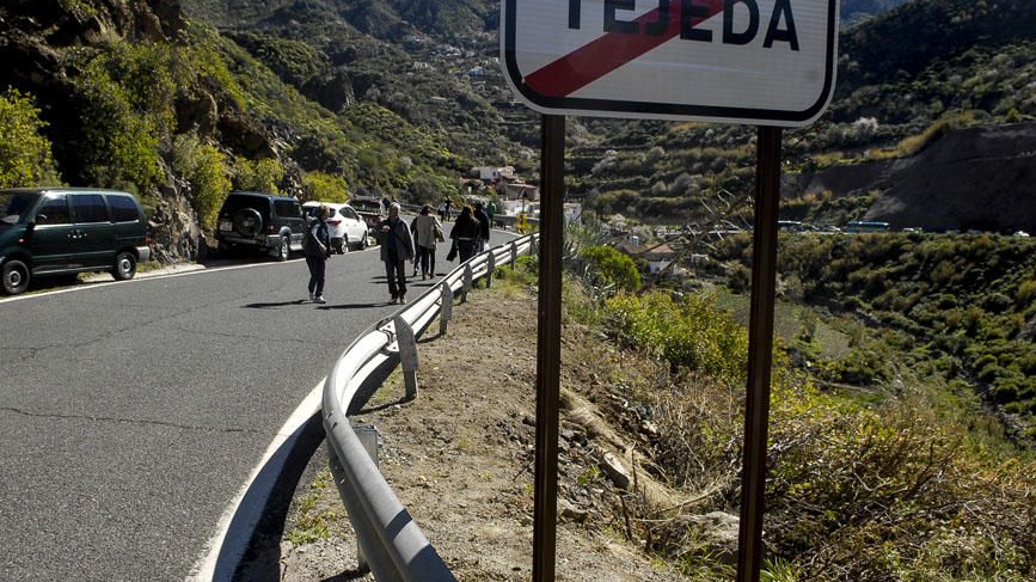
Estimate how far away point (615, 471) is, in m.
5.242
